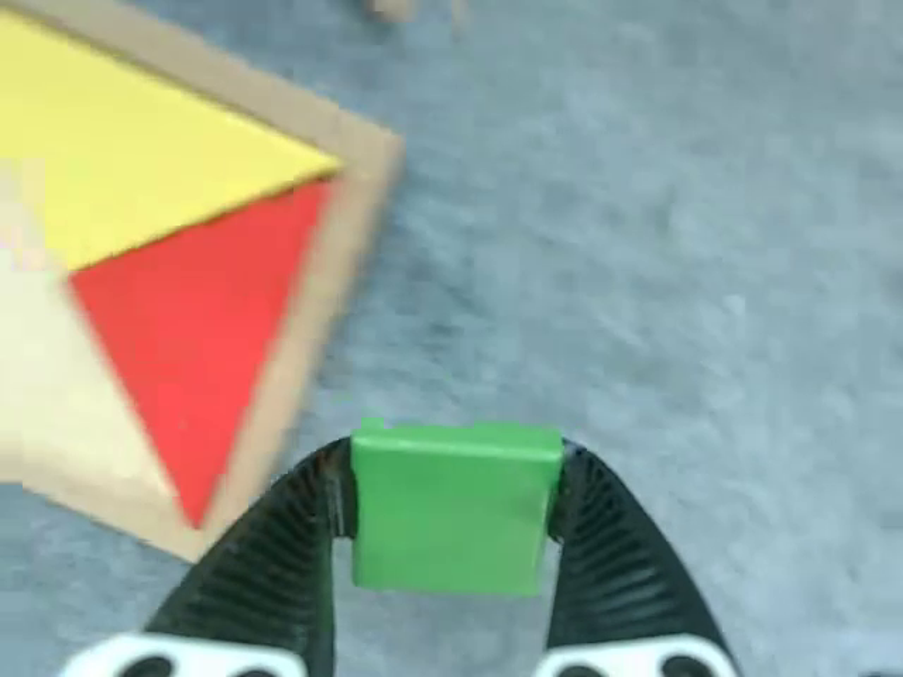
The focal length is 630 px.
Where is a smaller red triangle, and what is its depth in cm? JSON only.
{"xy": [186, 309], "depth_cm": 15.0}
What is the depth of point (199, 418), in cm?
15.7
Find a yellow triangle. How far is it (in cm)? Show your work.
Pixel: (146, 158)
Endpoints: (89, 264), (171, 83)
Span in the image = √((171 − 89)² + (264 − 83)²) = 199 px
True span ≈ 4.6 cm
Depth = focal length × true span ÷ span in the image = 630 × 4.6 ÷ 199 = 14.6 cm
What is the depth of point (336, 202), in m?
0.144
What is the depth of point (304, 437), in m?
0.167
